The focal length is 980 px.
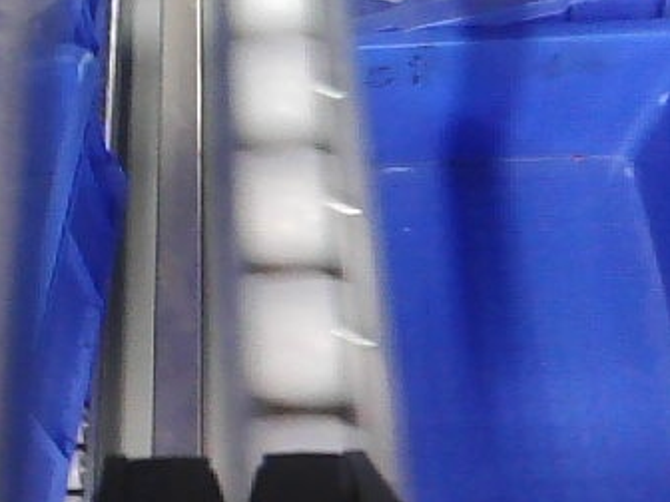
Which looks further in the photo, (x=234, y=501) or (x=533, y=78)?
(x=533, y=78)

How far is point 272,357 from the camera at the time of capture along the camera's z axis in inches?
9.16

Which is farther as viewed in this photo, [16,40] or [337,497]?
[16,40]

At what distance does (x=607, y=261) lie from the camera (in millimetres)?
826

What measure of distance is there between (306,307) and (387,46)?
0.506m

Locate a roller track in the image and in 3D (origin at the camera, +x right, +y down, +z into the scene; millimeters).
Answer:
(280, 144), at (-14, -28, 261)

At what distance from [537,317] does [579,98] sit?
173 millimetres

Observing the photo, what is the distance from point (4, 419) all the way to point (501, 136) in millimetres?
657

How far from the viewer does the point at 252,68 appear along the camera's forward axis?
27.4cm

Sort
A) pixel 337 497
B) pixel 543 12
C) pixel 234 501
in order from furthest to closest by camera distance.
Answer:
pixel 543 12 → pixel 234 501 → pixel 337 497

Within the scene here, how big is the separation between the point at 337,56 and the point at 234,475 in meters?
0.120

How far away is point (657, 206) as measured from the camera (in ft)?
2.718

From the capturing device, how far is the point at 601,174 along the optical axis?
851 mm

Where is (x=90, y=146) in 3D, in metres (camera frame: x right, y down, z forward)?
(-0.169, -0.073, 0.675)

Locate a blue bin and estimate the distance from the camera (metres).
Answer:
(559, 323), 0.800 metres

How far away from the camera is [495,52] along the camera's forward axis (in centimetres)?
73.9

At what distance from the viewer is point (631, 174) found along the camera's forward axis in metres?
0.851

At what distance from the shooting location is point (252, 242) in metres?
0.249

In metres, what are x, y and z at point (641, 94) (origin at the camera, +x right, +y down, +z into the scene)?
(0.231, -0.120, 0.796)
